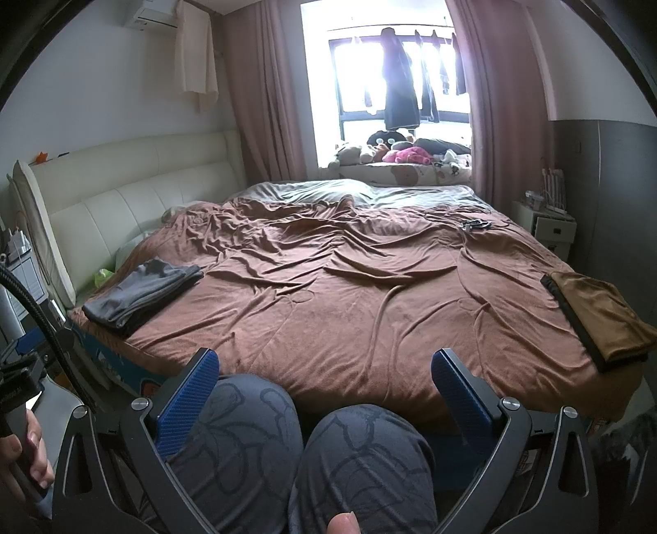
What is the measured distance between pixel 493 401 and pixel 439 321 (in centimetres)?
29.6

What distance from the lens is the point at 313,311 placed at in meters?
0.40

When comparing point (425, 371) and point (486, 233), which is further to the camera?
point (486, 233)

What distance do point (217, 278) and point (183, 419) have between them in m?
0.51

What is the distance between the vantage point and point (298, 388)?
0.915 feet

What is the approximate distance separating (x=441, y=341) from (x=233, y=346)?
0.933 ft

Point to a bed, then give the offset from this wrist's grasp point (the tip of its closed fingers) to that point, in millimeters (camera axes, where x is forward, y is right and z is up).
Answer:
(349, 288), offset (324, 40, 16)

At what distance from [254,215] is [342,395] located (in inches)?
32.73

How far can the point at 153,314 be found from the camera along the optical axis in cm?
43.2

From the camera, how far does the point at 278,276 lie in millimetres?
525

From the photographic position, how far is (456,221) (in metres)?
0.67

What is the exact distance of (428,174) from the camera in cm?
124.6

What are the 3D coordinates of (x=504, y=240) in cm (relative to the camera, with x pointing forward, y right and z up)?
(52.7, 43.6, 8.8)

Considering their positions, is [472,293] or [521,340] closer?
[521,340]

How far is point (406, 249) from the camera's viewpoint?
22.91 inches

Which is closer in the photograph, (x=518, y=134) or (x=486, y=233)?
(x=486, y=233)

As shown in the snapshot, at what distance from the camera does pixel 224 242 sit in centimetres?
73.9

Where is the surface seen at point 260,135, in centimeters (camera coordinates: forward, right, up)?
(174.6, -49.5, 107.1)
